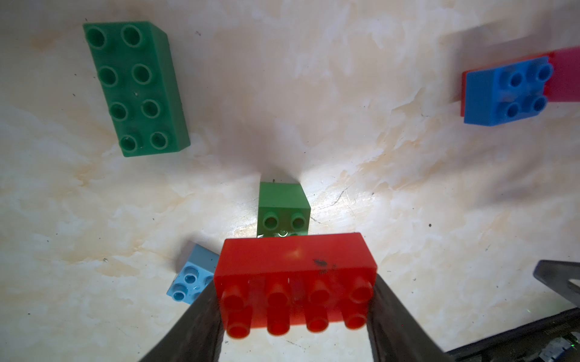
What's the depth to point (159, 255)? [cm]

16 cm.

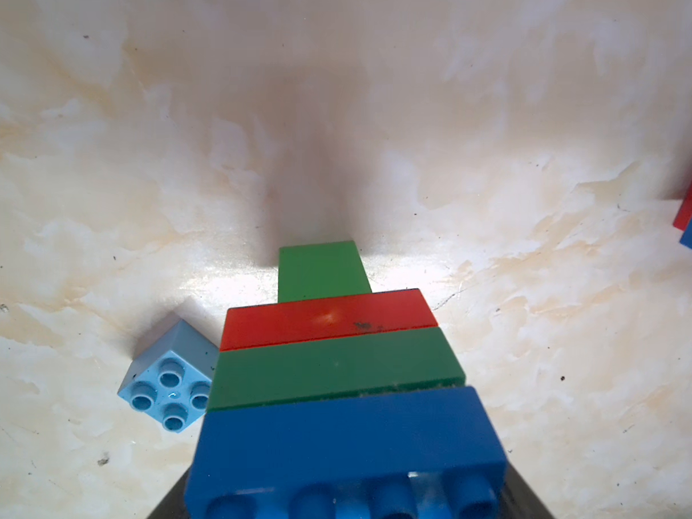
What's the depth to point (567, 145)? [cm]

16 cm.

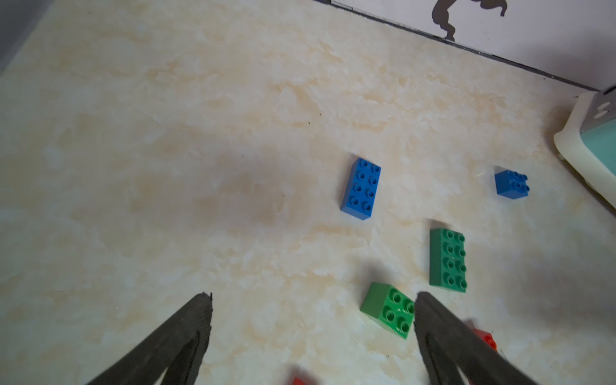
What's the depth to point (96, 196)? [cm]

21 cm.

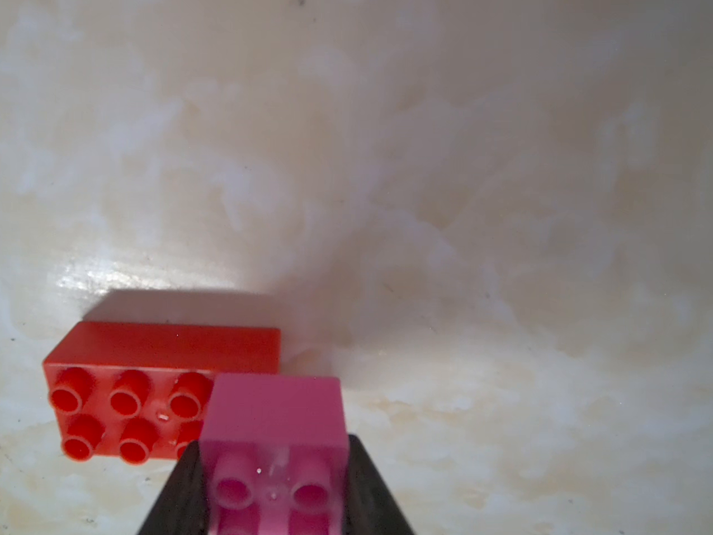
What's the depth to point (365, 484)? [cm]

8 cm.

